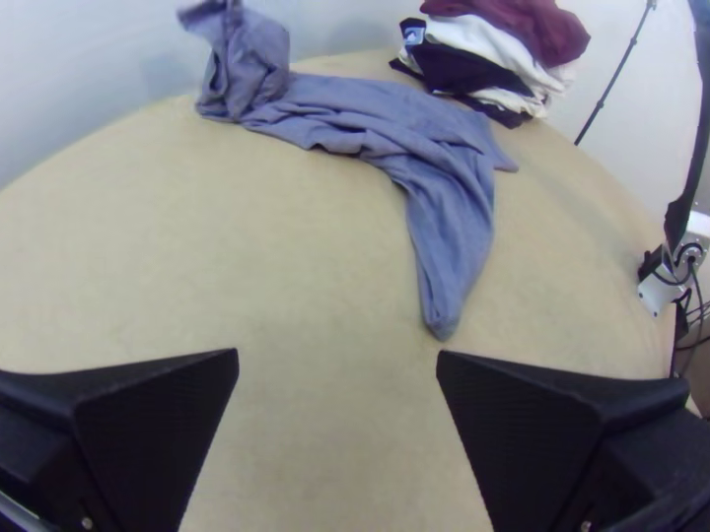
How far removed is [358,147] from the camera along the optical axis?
1.146 feet

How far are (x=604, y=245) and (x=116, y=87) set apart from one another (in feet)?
2.622

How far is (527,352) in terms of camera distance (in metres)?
0.268

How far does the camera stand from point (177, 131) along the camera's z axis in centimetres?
35.7

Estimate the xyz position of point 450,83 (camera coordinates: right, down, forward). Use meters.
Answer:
(0.161, -0.302, 0.491)

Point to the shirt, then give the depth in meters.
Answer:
(419,147), 0.346 meters

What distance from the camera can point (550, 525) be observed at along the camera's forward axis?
4.6 cm

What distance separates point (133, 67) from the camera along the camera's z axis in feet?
1.329

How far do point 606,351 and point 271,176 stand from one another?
405 millimetres

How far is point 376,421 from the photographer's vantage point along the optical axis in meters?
0.215

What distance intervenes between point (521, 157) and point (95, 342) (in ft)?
1.899

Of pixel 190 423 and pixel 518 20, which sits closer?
pixel 190 423

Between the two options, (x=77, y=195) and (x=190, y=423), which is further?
(x=77, y=195)

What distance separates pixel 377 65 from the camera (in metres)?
0.568

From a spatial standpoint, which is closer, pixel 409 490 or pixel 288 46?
pixel 409 490

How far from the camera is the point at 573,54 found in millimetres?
379

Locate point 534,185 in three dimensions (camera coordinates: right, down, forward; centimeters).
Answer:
(25.8, -11.5, 42.9)

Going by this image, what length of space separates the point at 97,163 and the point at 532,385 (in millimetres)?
445
